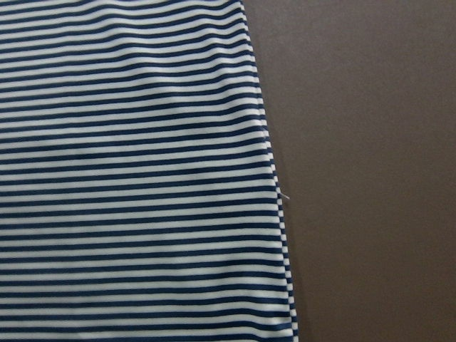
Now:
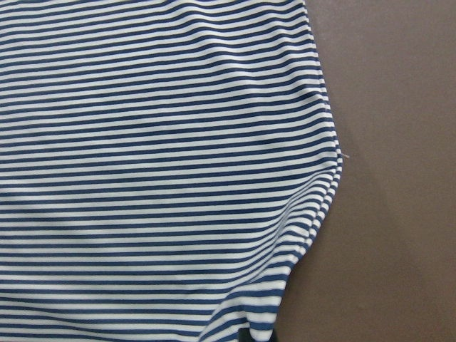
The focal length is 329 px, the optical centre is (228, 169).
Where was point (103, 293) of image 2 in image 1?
out of view
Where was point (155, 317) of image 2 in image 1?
out of view
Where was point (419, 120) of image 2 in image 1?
[391, 138]
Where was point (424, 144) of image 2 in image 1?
[398, 166]
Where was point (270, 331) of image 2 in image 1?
out of view
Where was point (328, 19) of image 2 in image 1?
[287, 20]
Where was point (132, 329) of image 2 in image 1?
out of view
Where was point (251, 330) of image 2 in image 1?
out of view
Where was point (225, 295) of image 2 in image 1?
out of view
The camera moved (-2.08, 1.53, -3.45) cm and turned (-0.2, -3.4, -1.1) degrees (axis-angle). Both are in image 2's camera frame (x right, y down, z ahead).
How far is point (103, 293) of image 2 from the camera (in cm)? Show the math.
Match in image 1: out of view, so can't triangulate
Estimated depth: about 22.3 cm
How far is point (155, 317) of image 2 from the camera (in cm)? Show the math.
Match in image 1: out of view, so can't triangulate
Estimated depth: about 21.2 cm
